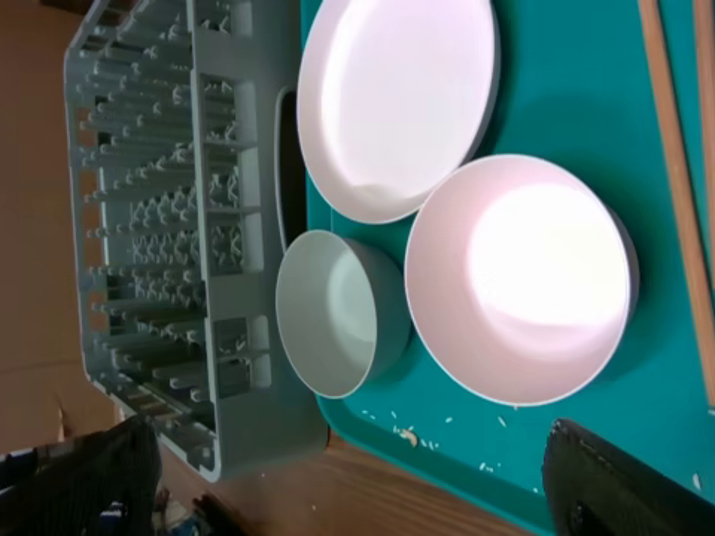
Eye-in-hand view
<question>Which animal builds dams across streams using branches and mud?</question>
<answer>The beaver</answer>
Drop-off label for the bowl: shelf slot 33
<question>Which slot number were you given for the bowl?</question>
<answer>Slot 33</answer>
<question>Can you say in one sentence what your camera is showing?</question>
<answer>I see a grey plastic rack beside a teal tray that holds pale round dishes and a pair of wooden sticks.</answer>
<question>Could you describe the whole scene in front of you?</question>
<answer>A teal tray sits on a wooden surface, holding a pale plate, two bowls, two wooden sticks and some scattered white bits. Next to it stands a grey plastic rack with rows of pegs. Two dark gripper fingers show at the lower edge of the view.</answer>
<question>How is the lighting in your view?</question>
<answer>It's uneven, with bright glare inside the dishes and darker areas around the rack.</answer>
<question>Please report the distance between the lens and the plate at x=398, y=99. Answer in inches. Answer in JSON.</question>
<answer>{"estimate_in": 13.1}</answer>
